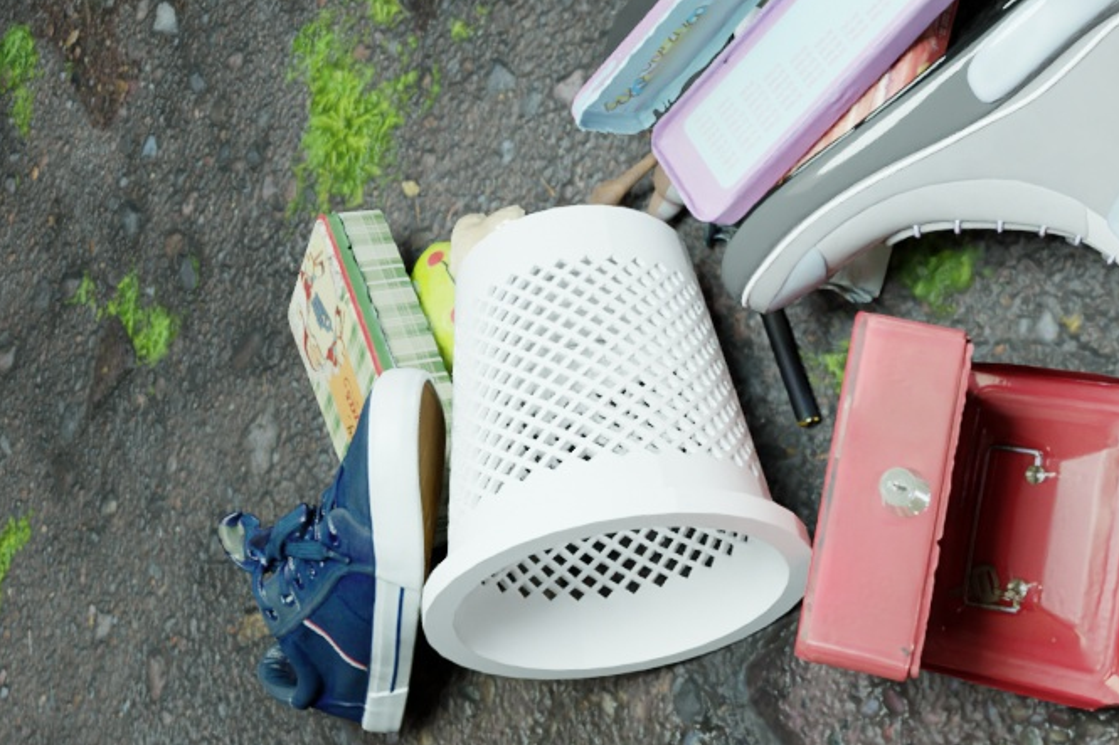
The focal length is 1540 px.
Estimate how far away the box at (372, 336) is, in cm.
97.7
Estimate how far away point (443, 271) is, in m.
0.959
